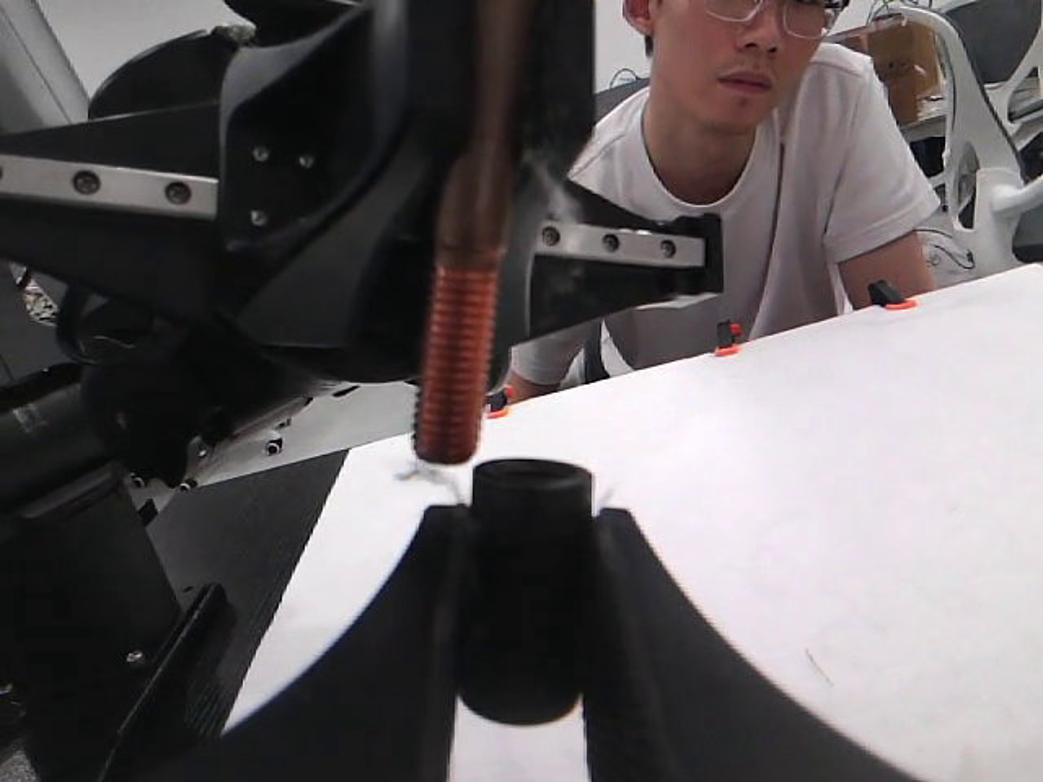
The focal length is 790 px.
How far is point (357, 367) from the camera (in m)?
0.163
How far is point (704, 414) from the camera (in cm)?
54.8
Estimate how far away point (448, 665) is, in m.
0.079
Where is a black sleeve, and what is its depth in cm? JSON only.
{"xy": [522, 595], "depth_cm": 10.3}
